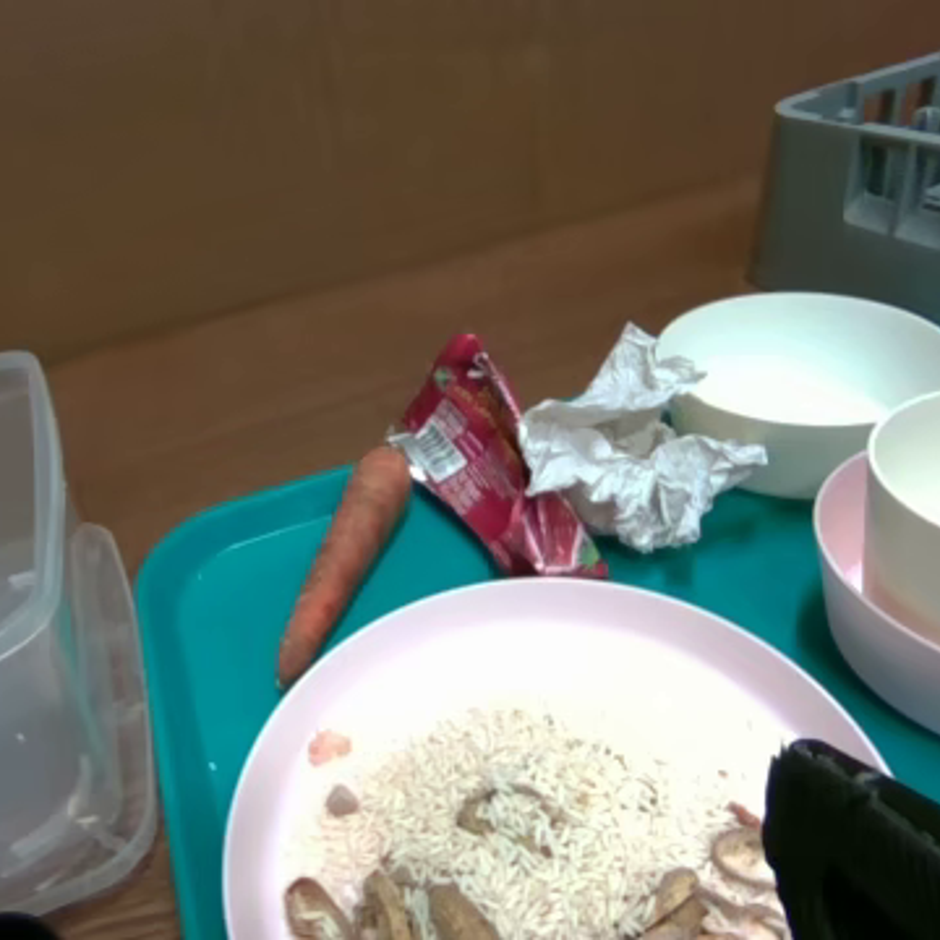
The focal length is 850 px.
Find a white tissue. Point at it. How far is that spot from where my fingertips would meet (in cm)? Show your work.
Where the fingertips would meet: at (356, 772), depth ≈ 9.5 cm
White tissue: at (638, 473), depth ≈ 32.8 cm
Ahead = object depth - fingertip depth = 32.8 - 9.5 = 23.3 cm
Right of the fingertips ≈ 10.7 cm
Down from the fingertips ≈ -3.3 cm
Straight-line distance = √(ahead² + right² + down²) = √(23.3² + 10.7² + (-3.3)²) = 25.9 cm
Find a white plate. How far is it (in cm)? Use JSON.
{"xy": [552, 638], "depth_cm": 29.9}
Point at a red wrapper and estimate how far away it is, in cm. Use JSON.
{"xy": [458, 429], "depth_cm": 40.1}
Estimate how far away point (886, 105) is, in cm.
51.1
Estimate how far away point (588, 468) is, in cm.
33.0
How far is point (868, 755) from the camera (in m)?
0.237
